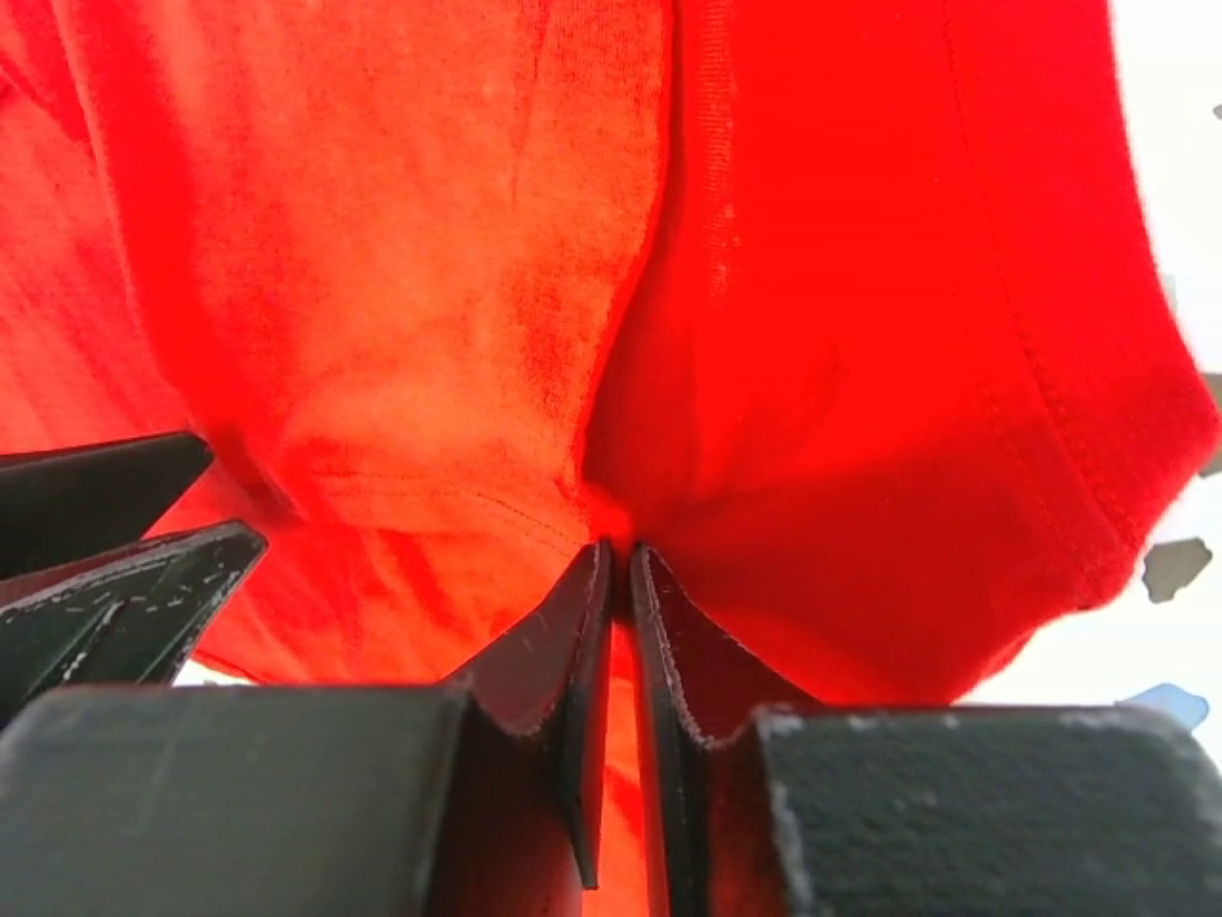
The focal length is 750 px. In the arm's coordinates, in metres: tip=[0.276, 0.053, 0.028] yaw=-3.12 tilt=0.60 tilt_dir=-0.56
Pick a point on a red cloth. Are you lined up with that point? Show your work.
Red cloth: pixel (774, 291)
Where the gripper would land if lowered vertically: (619, 560)
Offset right in the image ≈ 0.022 m
Offset up in the image ≈ 0.056 m
Image right, in the arm's axes = (cos(yaw), sin(yaw)) = (cos(-3.12), sin(-3.12)) = (-1.000, -0.022)
Image up, in the arm's axes = (-sin(yaw), cos(yaw)) = (0.022, -1.000)
Move = offset right × image right + offset up × image up = 0.022 × (-1.000, -0.022) + 0.056 × (0.022, -1.000) = (-0.021, -0.056) m
Goal = tip + move = (0.276, 0.053) + (-0.021, -0.056) = (0.255, -0.003) m
Length of the move = √((-0.021)² + (-0.056)²) = 0.060 m
Lined up (within 0.02 m)? 0.060 ≥ 0.02, so no
